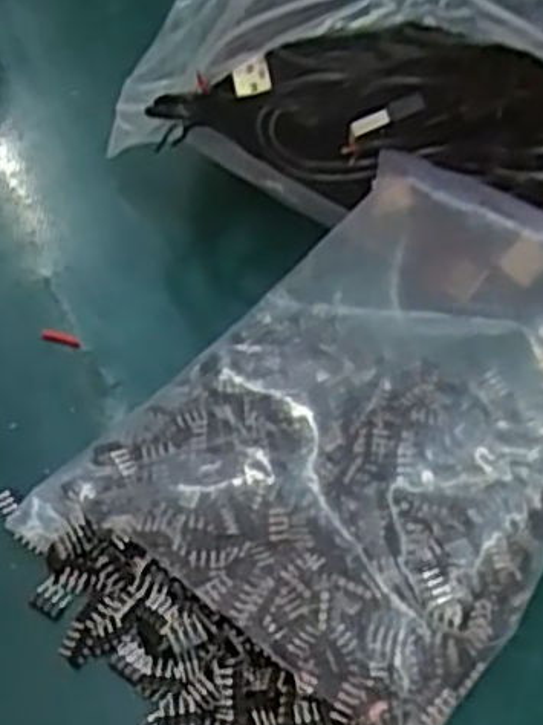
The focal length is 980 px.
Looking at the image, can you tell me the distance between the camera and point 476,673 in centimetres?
23.9

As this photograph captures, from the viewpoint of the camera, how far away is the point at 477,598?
0.242m

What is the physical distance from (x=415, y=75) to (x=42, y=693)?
0.735 feet

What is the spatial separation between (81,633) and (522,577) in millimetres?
118

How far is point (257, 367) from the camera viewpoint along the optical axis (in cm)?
29.0

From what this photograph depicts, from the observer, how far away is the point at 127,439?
282 millimetres

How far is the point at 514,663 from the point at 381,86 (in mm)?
184

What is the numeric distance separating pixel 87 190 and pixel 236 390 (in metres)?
0.119

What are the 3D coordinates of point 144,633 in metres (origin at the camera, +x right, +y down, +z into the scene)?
(-0.033, 0.070, 0.245)

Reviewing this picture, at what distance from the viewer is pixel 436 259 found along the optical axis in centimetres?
34.1

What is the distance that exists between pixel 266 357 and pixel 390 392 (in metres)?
0.038

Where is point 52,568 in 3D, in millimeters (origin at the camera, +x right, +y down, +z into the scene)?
(-59, 56, 258)

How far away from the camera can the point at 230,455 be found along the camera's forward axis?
0.266 metres

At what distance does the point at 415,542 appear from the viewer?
25.1cm

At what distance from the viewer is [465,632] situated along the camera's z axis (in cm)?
24.0

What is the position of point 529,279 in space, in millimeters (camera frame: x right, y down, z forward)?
(82, -25, 321)

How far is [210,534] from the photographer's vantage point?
25.2 cm

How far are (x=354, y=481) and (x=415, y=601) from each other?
0.038m
